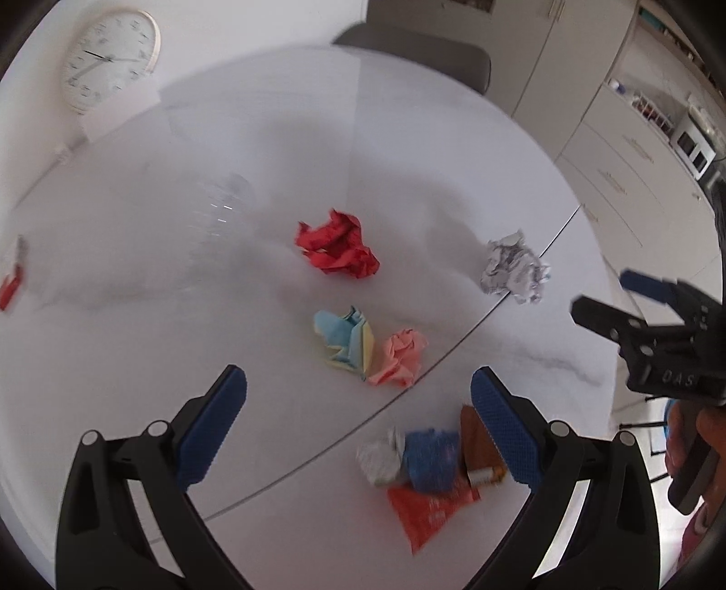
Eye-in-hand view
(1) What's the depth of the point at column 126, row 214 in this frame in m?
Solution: 0.249m
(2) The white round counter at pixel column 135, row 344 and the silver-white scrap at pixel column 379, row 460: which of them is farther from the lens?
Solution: The white round counter
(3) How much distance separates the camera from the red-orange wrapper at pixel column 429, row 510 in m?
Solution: 0.138m
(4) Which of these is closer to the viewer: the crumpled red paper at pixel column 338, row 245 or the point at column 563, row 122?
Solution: The crumpled red paper at pixel column 338, row 245
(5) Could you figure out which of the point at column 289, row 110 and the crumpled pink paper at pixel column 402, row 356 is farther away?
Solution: The point at column 289, row 110
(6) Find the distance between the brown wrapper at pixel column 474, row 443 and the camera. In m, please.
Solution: 0.171m
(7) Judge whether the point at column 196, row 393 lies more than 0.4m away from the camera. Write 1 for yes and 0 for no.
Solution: 0
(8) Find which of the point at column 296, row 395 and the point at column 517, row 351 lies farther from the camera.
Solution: The point at column 517, row 351
